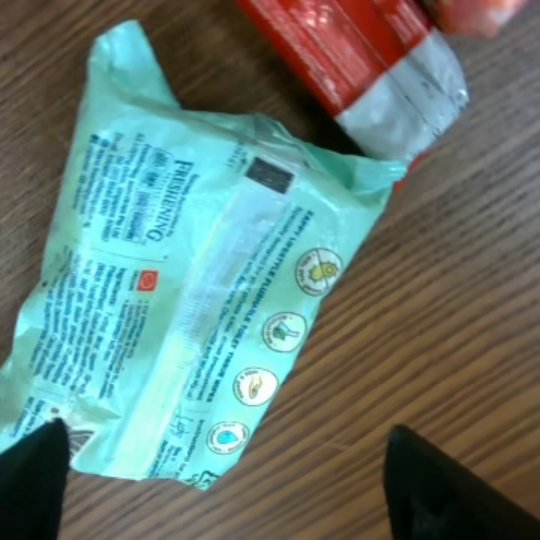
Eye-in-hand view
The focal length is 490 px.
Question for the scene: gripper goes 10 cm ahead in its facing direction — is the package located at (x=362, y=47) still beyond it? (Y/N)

N

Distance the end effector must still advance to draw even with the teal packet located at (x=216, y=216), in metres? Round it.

0.03 m

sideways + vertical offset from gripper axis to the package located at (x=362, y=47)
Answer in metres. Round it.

0.03 m to the right, 0.07 m up

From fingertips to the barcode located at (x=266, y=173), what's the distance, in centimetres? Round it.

6 cm

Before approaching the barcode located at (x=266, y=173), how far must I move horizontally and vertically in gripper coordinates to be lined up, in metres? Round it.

0.01 m to the right, 0.05 m up

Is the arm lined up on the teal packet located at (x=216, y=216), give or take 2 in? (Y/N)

Y

